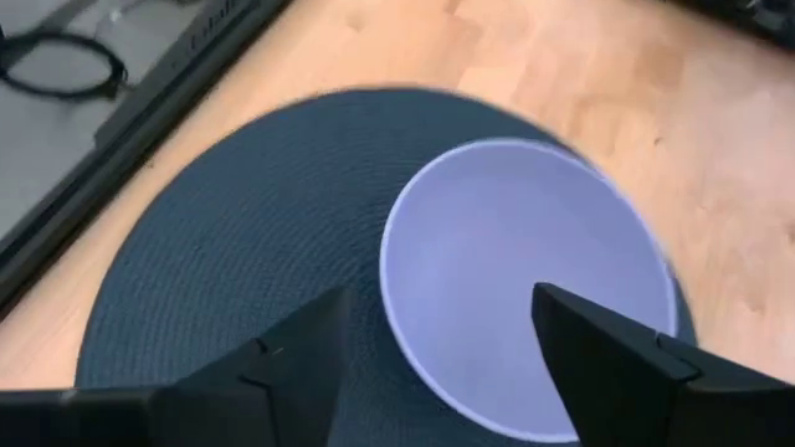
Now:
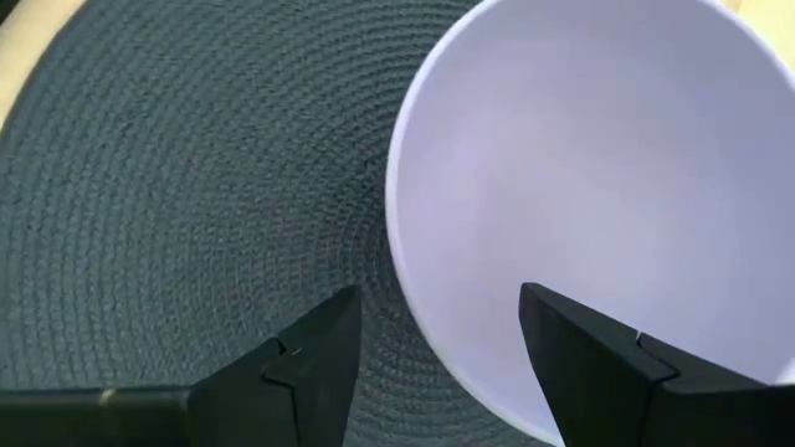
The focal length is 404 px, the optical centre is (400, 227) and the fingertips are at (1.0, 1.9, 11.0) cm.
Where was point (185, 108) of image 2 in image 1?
[239, 236]
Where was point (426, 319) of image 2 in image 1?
[422, 365]
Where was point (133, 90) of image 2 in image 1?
[204, 224]
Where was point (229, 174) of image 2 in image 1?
[267, 278]
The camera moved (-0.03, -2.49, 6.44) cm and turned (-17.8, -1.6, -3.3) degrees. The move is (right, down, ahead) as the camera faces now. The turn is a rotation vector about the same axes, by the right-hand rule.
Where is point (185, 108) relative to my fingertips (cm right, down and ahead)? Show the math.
Same point in image 1: (239, 236)
Lens distortion: small
Without the rotation = (239, 236) rotated by (17.8, 1.6, 3.3) degrees = (248, 98)
Parallax in x = 248 - 185 = 63 px
Pixels from centre = 248 - 400 = -152 px
Depth = (focal length × move right - pixels from centre × move ahead) / parallax = (404 × (-0.03) - (-152) × 6.44) / 63 = (-12.12 - (-978.88)) / 63 = 966.76 / 63 = 15.3 cm
Right of the camera = (x - centre x) × depth / focal length = (185 - 400) × 15.3 / 404 = -8.1 cm
Down from the camera = (y - centre y) × depth / focal length = (108 - 227) × 15.3 / 404 = -4.5 cm
From the fingertips = (right, down, depth) - fingertips = (-8.1, -4.5, 15.3) - (1.0, 1.9, 11.0) = (-9.1, -6.4, 4.3) cm
Between the fingers? no
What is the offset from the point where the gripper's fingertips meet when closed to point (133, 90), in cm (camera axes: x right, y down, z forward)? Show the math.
Same point in image 1: (204, 224)
Lens distortion: small
Without the rotation = (204, 224) rotated by (17.8, 1.6, 3.3) degrees = (211, 83)
Parallax in x = 211 - 133 = 78 px
Pixels from centre = 211 - 400 = -189 px
Depth = (focal length × move right - pixels from centre × move ahead) / parallax = (404 × (-0.03) - (-189) × 6.44) / 78 = (-12.12 - (-1217.16)) / 78 = 1205.04 / 78 = 15.4 cm
Right of the camera ≈ -10.3 cm
Down from the camera ≈ -5.4 cm
From the fingertips = (right, down, depth) - fingertips = (-10.3, -5.4, 15.4) - (1.0, 1.9, 11.0) = (-11.3, -7.3, 4.4) cm
Between the fingers? no
